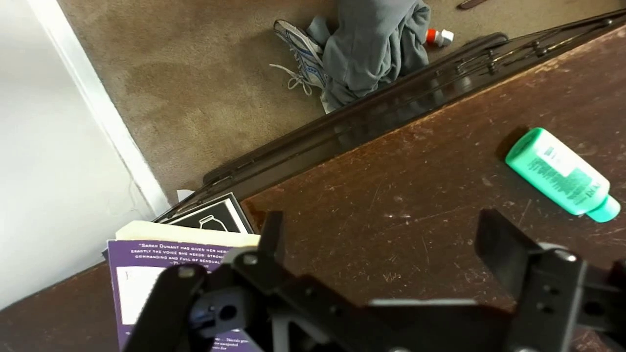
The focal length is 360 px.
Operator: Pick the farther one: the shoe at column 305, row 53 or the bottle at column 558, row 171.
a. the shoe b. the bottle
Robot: a. the shoe
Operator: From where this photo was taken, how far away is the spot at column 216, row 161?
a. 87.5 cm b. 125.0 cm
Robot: b. 125.0 cm
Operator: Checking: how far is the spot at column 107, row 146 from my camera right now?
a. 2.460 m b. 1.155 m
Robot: b. 1.155 m
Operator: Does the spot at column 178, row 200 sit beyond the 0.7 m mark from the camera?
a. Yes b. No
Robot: a. Yes
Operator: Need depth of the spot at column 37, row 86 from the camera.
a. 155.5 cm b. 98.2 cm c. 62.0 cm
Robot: b. 98.2 cm
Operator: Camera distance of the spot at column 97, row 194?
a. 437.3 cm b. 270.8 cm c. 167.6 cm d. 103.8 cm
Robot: d. 103.8 cm
